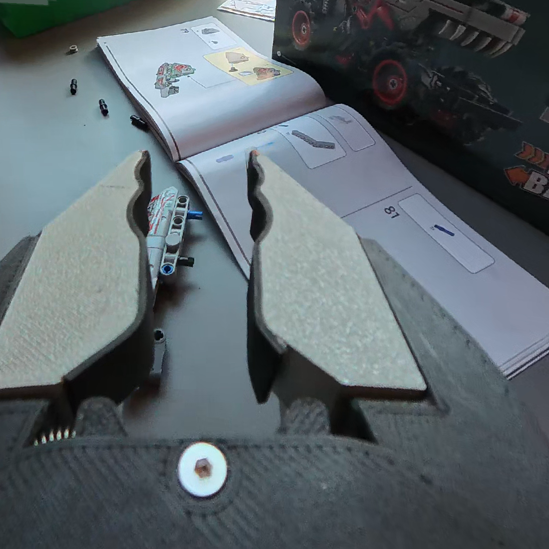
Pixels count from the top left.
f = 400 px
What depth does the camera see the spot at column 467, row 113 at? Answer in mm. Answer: around 235 millimetres
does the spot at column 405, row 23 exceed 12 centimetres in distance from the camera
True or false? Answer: true
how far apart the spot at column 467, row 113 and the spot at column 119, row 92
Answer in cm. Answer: around 25 centimetres
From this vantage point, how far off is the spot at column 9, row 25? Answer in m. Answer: around 0.32 metres
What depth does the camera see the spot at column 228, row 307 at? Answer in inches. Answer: around 8 inches
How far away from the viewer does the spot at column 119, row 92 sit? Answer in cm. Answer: around 30 centimetres
